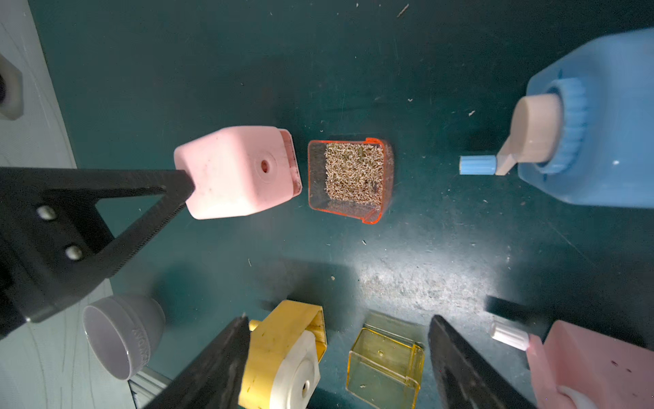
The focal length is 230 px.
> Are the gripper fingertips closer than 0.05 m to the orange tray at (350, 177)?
no
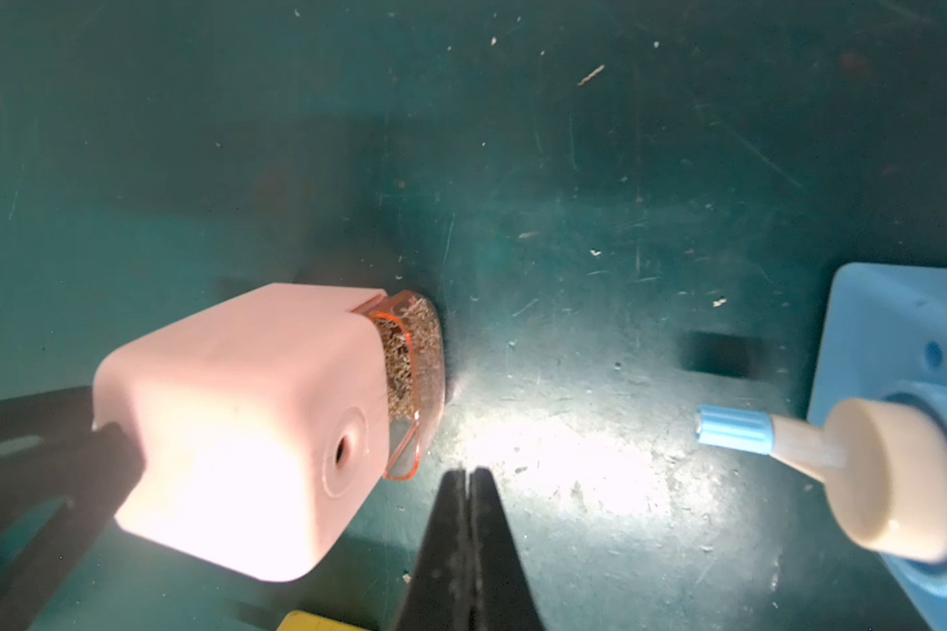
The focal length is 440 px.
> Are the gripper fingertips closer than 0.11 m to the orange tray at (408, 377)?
yes
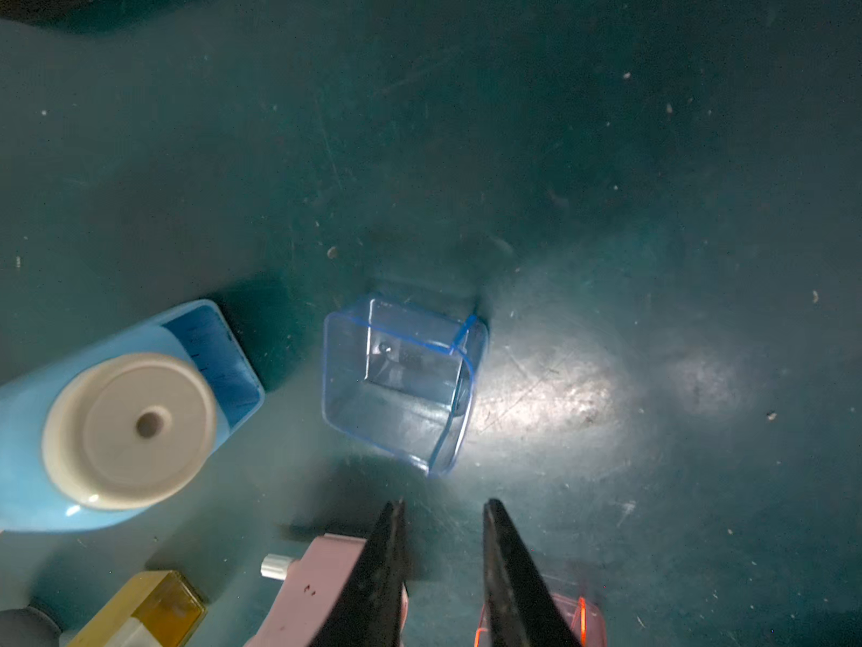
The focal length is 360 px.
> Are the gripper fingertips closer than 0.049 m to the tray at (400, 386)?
no
